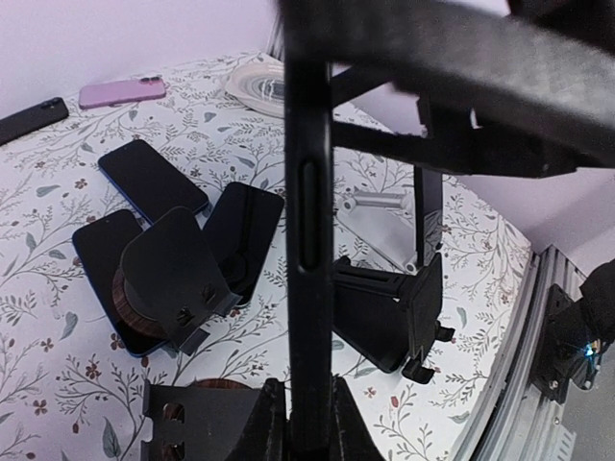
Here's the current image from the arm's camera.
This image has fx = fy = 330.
Taking depth into account, the point at x=167, y=25 and the point at x=278, y=270 are 48.9 centimetres apart.
The camera is separated from the point at x=576, y=206 by 43.5 centimetres.
In the real scene, the point at x=48, y=306 and the point at x=230, y=61 are separated by 56.7 centimetres, point to point.
The depth of the point at x=167, y=25 is 48.0 centimetres.
The point at x=451, y=271 sits 37.9 centimetres from the camera.
The depth at the point at x=48, y=306 is 22.5 centimetres.
Going straight from the point at x=451, y=271 to the point at x=576, y=206 covers 30.9 centimetres.
Looking through the camera, the point at x=230, y=61 is about 60.8 centimetres away.
